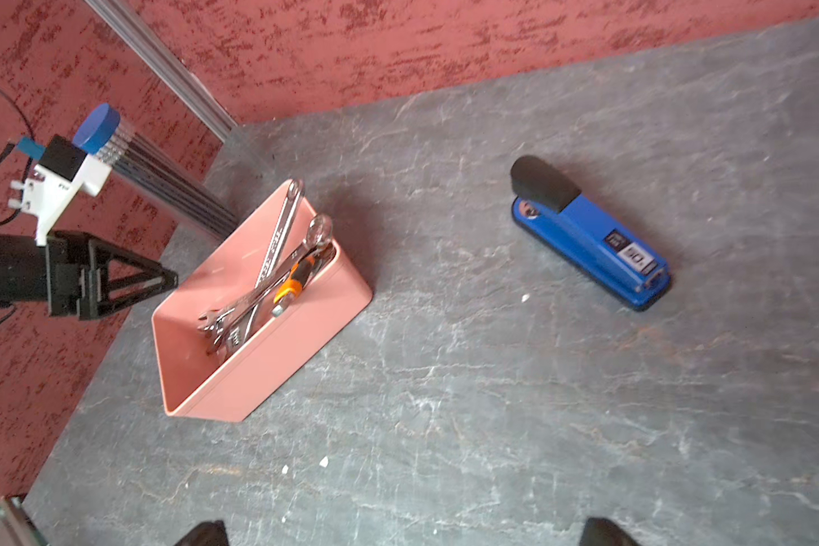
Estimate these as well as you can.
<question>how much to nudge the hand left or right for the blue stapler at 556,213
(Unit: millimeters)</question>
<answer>right by 128 mm</answer>
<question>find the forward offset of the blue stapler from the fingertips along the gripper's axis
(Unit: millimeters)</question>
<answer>256 mm</answer>
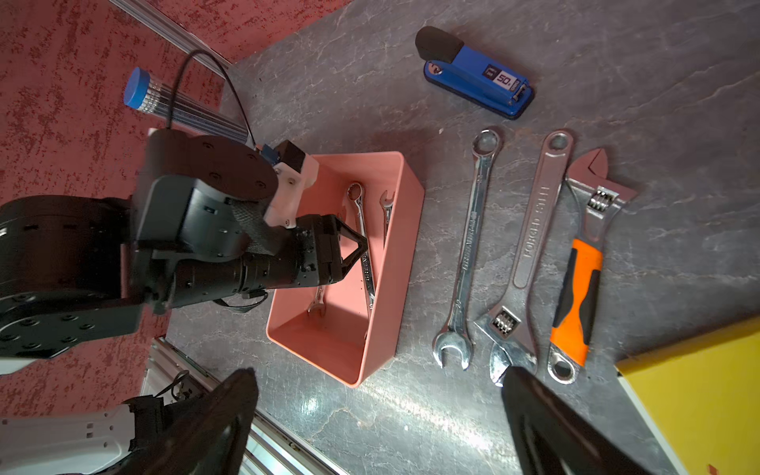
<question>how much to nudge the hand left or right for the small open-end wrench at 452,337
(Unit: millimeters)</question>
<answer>right by 85 mm</answer>
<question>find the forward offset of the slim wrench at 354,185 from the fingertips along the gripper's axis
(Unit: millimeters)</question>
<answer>335 mm</answer>
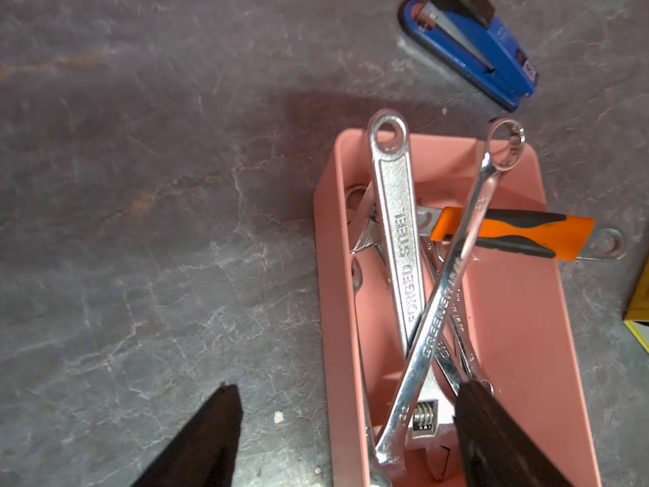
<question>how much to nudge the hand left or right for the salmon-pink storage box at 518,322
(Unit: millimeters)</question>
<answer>right by 129 mm</answer>
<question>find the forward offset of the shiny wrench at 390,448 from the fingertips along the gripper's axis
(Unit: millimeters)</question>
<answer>63 mm</answer>
